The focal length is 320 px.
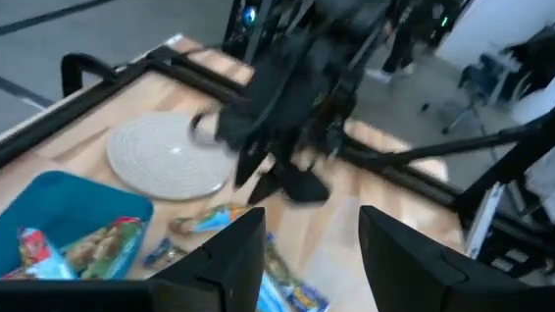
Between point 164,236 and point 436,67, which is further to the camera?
point 436,67

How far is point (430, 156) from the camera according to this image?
62.2 cm

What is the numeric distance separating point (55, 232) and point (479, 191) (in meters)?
0.727

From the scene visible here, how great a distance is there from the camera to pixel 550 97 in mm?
2830

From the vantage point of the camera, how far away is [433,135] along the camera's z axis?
2853 mm

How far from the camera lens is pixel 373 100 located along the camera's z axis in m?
2.939

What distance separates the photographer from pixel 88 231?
0.383 meters

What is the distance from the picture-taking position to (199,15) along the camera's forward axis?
314.5 cm

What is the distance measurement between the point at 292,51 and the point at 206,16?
3.293 meters

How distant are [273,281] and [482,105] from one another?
12.058 ft

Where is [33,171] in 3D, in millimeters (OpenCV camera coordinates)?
(-318, 20, 418)

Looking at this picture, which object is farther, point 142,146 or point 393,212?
point 393,212

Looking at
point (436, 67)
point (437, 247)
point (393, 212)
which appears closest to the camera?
point (437, 247)

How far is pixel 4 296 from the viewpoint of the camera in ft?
0.115

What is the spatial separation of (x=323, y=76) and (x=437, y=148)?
42.3 cm

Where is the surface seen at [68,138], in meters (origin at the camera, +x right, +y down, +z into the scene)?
(-0.308, -0.025, 0.474)

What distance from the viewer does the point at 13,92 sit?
167.5cm

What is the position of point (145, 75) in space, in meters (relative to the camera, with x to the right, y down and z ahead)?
(-0.266, -0.163, 0.651)

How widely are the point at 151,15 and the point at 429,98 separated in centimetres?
292.0

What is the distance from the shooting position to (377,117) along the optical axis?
2.728 metres

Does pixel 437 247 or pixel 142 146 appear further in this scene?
pixel 142 146

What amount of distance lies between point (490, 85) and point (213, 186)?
3438 millimetres

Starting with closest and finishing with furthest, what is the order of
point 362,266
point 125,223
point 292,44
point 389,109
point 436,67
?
point 292,44, point 125,223, point 362,266, point 389,109, point 436,67
